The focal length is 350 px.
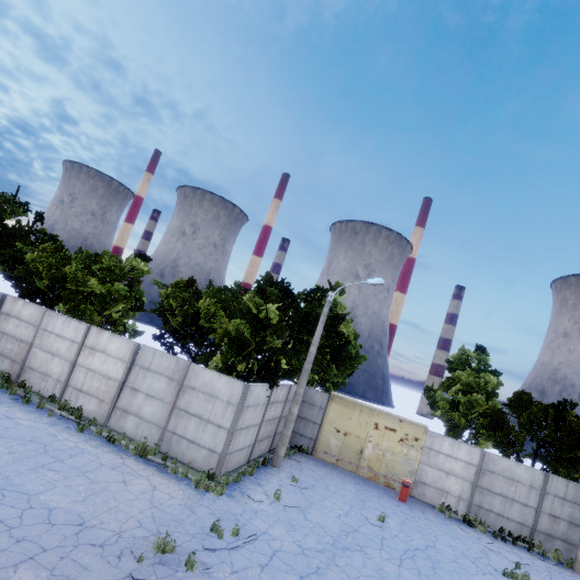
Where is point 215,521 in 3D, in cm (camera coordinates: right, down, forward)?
(-205, 648, 951)

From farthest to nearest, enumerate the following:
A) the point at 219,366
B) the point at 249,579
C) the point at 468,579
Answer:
the point at 219,366 → the point at 468,579 → the point at 249,579

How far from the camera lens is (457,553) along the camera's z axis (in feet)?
42.7

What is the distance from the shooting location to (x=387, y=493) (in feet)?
57.9

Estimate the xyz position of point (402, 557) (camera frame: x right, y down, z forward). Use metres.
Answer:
(3.89, 9.25, 11.36)

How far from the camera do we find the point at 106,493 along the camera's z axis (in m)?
9.96

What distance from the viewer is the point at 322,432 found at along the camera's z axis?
20511 mm

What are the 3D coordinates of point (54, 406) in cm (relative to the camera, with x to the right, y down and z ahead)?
(-1020, 517, 1550)

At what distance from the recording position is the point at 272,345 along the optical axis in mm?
17274

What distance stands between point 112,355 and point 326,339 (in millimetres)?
11233

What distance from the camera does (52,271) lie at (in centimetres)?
2028

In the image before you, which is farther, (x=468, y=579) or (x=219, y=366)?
(x=219, y=366)

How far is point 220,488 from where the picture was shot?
11.8 meters

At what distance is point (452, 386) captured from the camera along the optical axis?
31.4 m

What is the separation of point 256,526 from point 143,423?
6.66 metres

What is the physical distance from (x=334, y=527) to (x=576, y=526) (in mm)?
13361

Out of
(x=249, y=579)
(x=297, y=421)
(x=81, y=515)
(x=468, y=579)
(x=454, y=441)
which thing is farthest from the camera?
(x=297, y=421)

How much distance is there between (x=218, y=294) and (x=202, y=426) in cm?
846

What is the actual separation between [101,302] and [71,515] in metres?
11.5

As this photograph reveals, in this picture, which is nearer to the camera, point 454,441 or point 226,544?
point 226,544

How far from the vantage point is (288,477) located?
616 inches

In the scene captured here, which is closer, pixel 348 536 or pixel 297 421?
pixel 348 536

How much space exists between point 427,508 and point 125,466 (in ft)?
49.0
